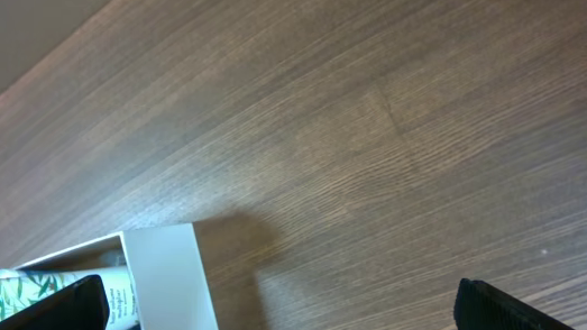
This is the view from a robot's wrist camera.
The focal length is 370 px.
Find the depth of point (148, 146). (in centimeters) 43.0 cm
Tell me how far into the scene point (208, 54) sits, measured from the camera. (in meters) 0.414 m
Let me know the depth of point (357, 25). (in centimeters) 36.0 cm
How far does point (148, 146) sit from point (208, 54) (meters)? 0.129 m
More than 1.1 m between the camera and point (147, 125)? no
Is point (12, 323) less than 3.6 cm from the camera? no
